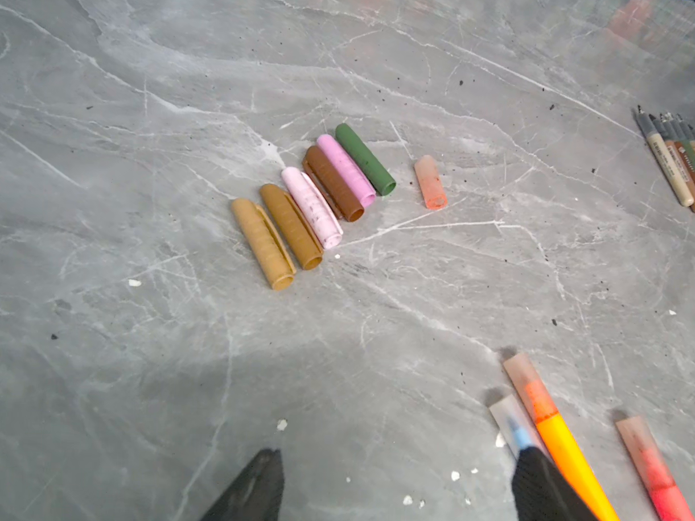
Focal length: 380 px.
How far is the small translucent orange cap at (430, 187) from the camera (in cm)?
27.1
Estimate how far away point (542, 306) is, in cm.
26.3
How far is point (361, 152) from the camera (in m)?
0.266
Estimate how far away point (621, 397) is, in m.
0.246
